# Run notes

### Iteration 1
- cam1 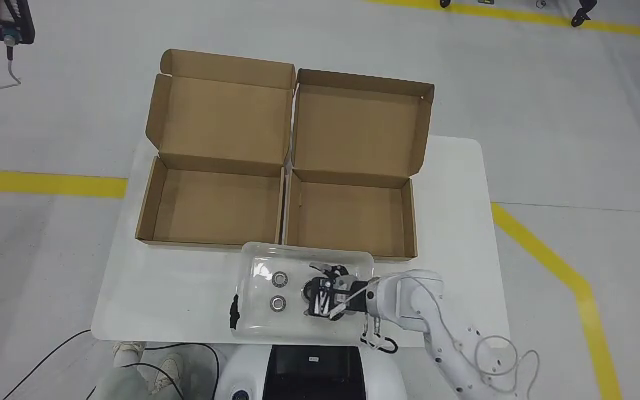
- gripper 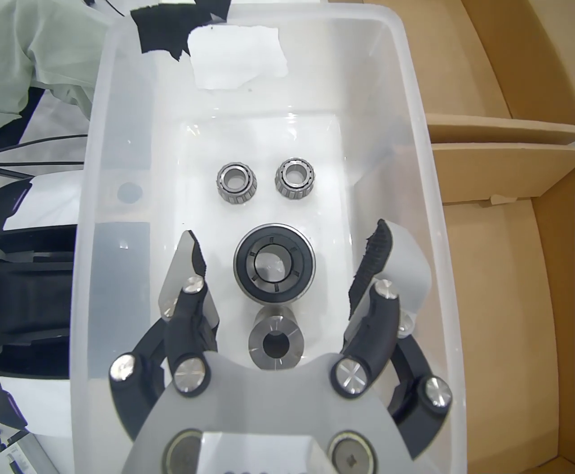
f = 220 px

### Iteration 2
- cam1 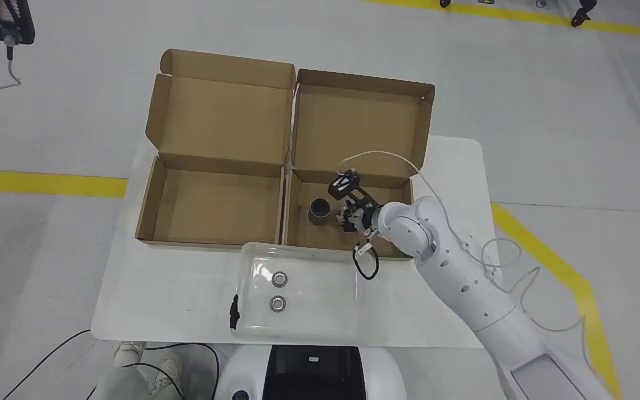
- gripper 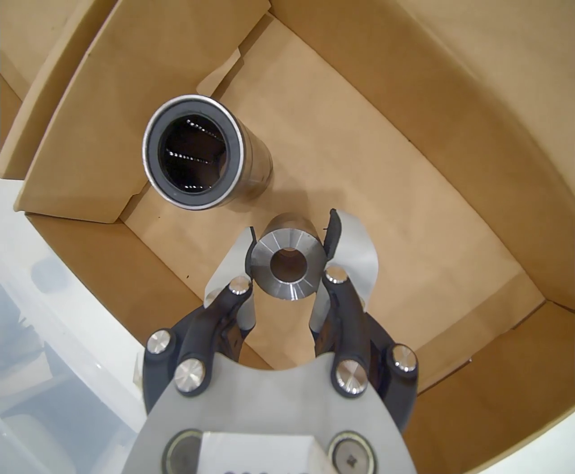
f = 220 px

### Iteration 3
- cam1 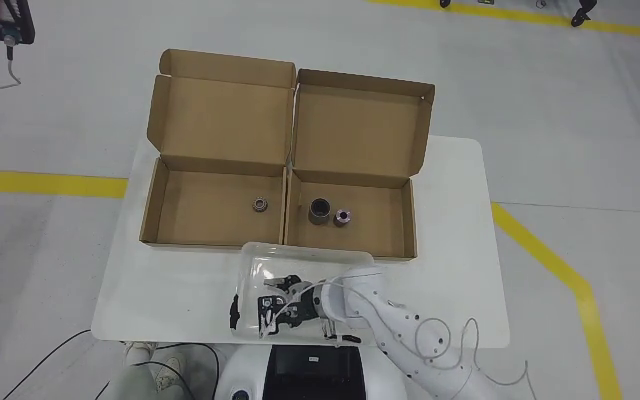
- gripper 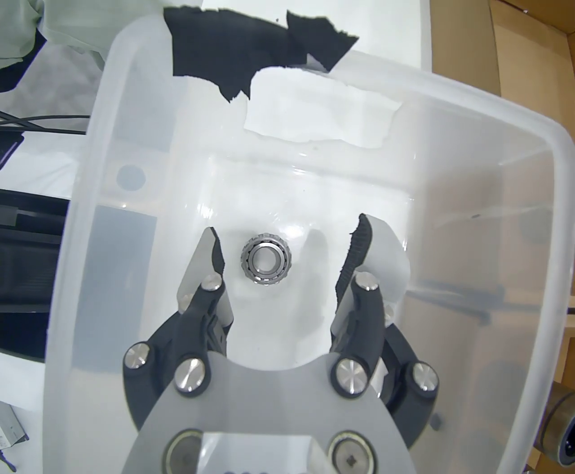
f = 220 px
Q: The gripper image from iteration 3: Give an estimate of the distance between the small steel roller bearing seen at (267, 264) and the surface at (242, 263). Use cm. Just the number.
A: 1.9
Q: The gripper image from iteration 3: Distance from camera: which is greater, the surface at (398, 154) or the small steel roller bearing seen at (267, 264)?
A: small steel roller bearing seen at (267, 264)
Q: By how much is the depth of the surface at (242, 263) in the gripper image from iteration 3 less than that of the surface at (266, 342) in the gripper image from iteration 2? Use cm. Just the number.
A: 3.5
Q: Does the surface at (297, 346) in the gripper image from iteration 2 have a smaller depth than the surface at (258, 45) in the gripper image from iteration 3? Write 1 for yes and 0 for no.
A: 0
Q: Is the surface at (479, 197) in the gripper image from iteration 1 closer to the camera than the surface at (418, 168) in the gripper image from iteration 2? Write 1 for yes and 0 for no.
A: 0
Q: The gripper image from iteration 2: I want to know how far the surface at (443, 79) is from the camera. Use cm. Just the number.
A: 8.3
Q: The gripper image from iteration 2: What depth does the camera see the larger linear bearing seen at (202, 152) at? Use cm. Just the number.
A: 13.0
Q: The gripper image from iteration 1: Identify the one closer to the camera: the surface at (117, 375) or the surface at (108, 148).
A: surface at (117, 375)
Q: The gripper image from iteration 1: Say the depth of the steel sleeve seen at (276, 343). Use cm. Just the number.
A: 14.4
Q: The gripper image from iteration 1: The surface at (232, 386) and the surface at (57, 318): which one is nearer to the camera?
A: surface at (232, 386)
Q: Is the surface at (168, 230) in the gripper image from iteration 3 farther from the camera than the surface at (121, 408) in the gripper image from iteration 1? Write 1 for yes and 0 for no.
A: 1
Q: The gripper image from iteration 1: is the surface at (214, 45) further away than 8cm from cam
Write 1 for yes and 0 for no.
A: 1
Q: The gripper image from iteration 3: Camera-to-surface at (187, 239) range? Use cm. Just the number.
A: 16.3
